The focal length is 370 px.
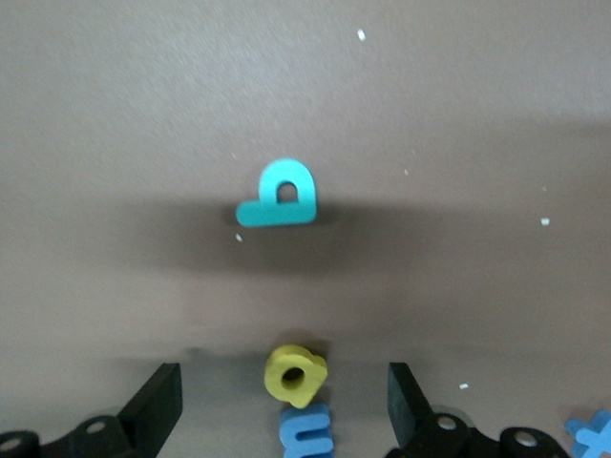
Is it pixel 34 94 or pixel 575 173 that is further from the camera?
pixel 575 173

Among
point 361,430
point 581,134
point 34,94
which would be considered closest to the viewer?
point 34,94

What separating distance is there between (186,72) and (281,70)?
3.6 cm

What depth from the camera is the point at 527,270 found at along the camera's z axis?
6.66 inches

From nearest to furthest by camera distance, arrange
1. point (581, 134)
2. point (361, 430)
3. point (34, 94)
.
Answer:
point (34, 94) → point (581, 134) → point (361, 430)

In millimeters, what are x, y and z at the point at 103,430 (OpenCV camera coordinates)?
(-58, 56, 103)

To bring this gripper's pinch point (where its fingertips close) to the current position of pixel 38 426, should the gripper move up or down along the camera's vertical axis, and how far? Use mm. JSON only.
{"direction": "down", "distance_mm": 25}

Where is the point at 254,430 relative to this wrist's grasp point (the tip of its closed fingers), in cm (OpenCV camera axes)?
(-1.6, 3.2, 1.2)

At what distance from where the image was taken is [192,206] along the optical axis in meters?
0.150

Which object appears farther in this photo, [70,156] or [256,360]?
[256,360]

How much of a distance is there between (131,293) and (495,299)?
0.163m

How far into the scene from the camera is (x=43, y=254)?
0.490ft

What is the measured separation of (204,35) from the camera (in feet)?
0.449

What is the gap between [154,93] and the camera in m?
0.140

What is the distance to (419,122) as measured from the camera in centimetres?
15.0

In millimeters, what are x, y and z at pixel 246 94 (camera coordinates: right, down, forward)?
(-24, -54, 143)

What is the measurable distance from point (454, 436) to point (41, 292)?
0.534 ft

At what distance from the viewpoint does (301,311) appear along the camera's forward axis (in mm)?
164

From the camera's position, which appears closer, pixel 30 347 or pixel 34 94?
pixel 34 94

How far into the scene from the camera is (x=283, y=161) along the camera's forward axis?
0.142m

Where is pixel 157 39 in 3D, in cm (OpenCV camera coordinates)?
(-5.6, -7.2, 13.6)

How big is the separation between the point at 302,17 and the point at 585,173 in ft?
0.452

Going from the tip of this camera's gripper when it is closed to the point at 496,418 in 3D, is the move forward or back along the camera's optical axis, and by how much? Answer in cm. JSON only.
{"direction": "forward", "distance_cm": 2.2}

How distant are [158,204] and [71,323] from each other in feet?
0.214

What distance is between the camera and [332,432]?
18.0cm

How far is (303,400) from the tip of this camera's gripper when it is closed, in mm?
16

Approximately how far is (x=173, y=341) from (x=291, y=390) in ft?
0.187
